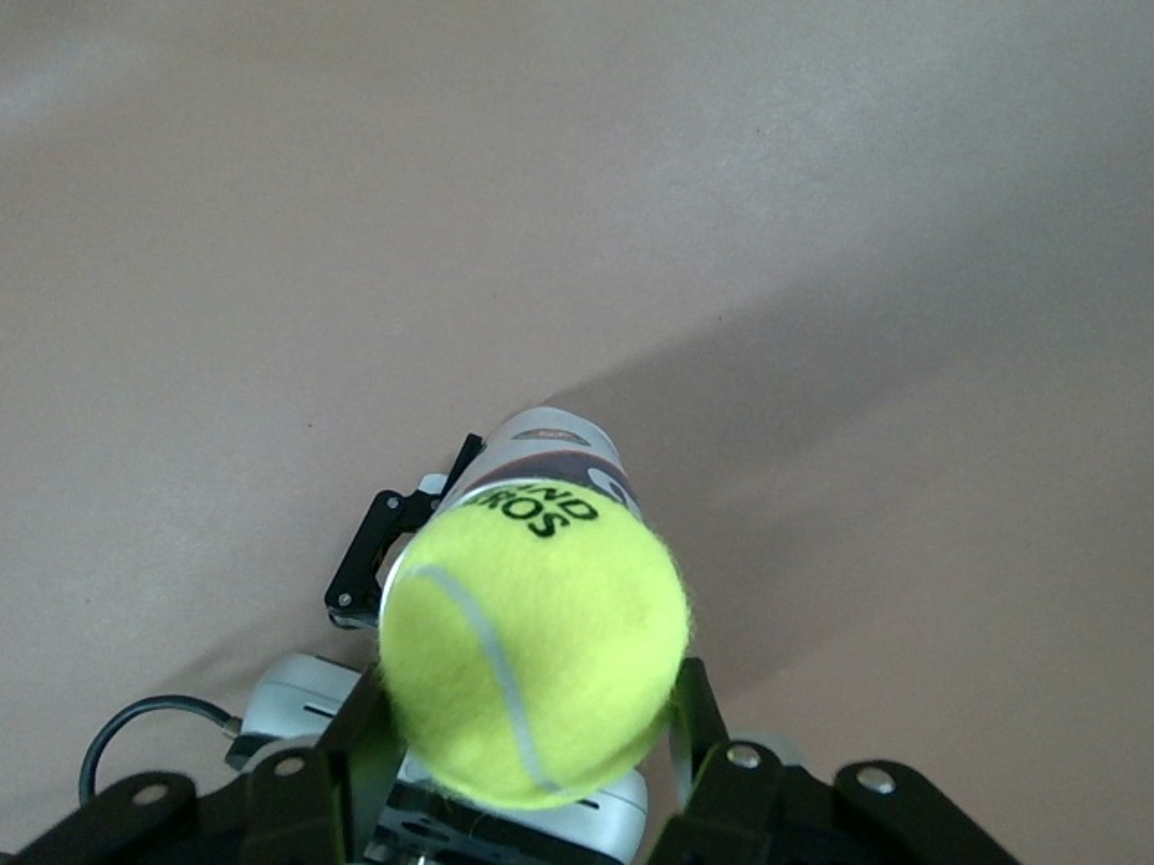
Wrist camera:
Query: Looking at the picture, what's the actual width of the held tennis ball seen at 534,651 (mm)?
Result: It measures about 61 mm.
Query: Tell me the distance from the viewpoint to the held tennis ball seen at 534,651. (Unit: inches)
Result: Its depth is about 5.1 in.
